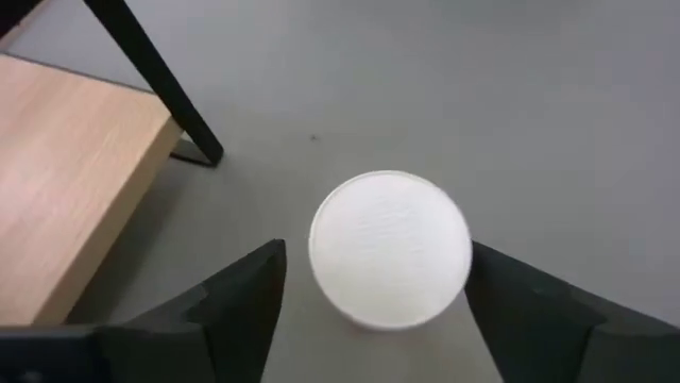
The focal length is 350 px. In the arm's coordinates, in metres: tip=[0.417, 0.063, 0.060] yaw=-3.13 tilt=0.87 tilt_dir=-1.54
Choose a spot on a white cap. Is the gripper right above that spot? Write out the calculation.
White cap: pixel (390, 245)
Going straight down, the gripper lands at: (374, 254)
Gap right in the picture ≈ 0.003 m
Gap up in the picture ≈ -0.003 m
Picture right, in the arm's axes = (cos(yaw), sin(yaw)) = (cos(-3.13), sin(-3.13)) = (-1.000, -0.012)
Picture up, in the arm's axes = (-sin(yaw), cos(yaw)) = (0.012, -1.000)
Move = gap right · picture right + gap up · picture up = 0.003 · (-1.000, -0.012) + (-0.003) · (0.012, -1.000) = (-0.003, 0.003) m
New position = tip + move = (0.417, 0.063) + (-0.003, 0.003) = (0.414, 0.066) m
Distance to move = √((-0.003)² + 0.003²) = 0.004 m
Lined up (within 0.02 m)? 0.004 < 0.02, so yes
